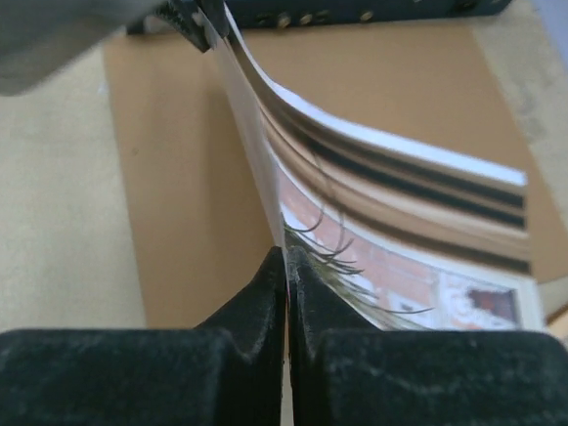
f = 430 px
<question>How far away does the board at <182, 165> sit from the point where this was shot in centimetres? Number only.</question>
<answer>35.1</answer>
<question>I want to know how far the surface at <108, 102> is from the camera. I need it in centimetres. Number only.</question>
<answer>36.0</answer>
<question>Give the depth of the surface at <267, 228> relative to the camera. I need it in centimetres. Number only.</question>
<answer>35.0</answer>
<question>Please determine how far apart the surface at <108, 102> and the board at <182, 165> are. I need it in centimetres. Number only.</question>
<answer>8.6</answer>
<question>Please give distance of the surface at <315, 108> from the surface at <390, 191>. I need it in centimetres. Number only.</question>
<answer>10.4</answer>
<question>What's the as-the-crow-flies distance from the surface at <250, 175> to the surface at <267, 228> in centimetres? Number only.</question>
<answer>4.8</answer>
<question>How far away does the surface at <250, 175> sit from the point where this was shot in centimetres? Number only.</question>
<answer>36.1</answer>
